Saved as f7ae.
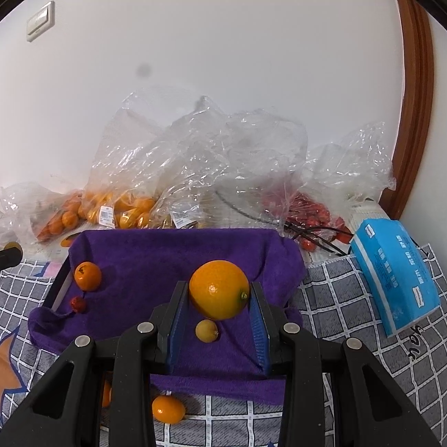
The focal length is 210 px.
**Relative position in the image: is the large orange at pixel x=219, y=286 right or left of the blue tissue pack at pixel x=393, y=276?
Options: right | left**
left

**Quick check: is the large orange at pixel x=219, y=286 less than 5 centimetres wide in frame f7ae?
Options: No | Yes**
Yes

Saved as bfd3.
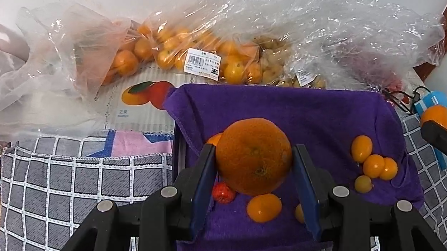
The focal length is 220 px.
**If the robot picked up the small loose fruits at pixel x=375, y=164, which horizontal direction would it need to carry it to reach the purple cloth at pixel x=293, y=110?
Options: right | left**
left

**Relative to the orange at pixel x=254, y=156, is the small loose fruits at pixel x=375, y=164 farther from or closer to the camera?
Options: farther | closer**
farther

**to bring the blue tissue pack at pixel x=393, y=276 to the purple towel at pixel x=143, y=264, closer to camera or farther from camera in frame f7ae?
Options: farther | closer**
farther

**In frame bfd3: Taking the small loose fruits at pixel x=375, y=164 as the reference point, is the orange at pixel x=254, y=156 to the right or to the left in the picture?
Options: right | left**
left

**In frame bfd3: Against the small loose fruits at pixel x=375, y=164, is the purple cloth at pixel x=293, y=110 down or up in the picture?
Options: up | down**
up

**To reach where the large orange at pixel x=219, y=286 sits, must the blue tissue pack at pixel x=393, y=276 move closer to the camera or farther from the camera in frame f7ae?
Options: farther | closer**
closer

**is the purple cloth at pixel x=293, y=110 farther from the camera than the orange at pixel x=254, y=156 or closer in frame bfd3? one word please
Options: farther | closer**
farther

